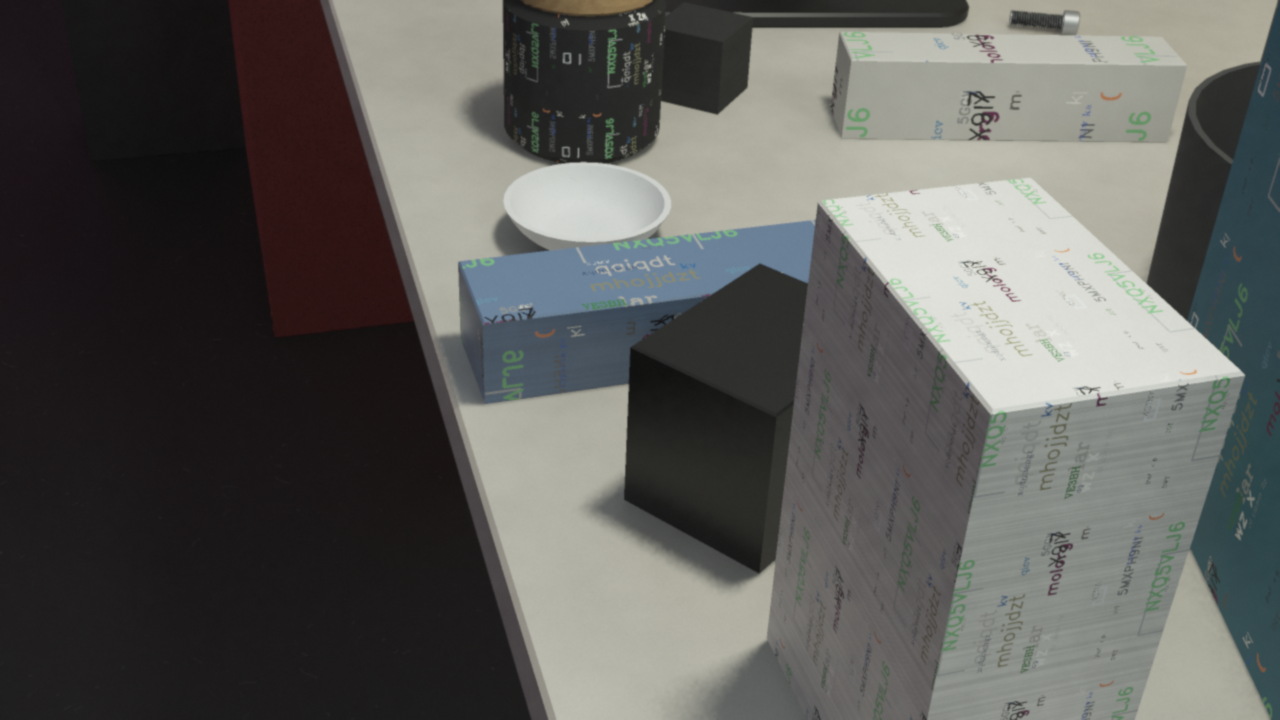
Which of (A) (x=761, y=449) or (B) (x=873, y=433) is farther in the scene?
(A) (x=761, y=449)

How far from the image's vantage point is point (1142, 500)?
0.35m

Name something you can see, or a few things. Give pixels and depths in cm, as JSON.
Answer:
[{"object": "bolt", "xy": [1048, 20], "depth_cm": 94.4}]

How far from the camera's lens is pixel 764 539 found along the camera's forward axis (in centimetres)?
51.1

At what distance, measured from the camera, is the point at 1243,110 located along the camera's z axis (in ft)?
2.24

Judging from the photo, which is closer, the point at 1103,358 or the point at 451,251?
the point at 1103,358

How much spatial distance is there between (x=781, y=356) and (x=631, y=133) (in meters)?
0.29

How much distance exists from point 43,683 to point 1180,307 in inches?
55.76

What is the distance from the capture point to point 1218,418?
0.35 metres

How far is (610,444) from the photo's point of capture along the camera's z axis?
1.896 feet

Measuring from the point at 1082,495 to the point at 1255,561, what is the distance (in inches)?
6.77

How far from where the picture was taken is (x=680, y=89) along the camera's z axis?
833 mm

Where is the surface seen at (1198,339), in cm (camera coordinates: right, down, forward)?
(13.1, -0.5, 35.1)

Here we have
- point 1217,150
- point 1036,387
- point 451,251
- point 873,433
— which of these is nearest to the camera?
point 1036,387

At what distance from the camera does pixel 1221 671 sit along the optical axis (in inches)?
19.26

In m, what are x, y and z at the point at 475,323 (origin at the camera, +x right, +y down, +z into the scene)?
(-0.065, -0.014, 0.591)

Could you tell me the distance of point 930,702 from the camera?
374 millimetres

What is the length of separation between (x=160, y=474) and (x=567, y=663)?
161.6 centimetres
